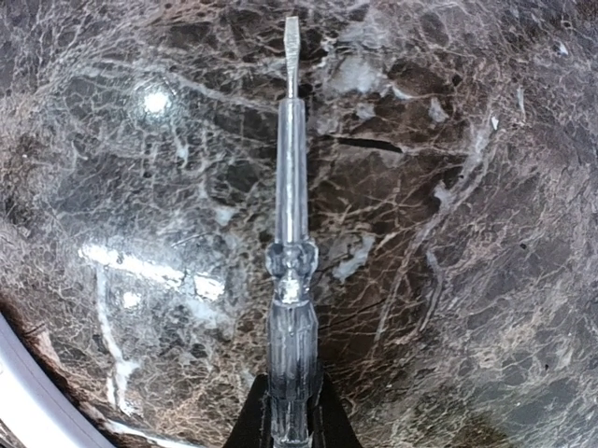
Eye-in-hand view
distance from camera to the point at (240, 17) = 7 centimeters
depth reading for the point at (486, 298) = 9 centimeters
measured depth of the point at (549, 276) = 8 centimeters
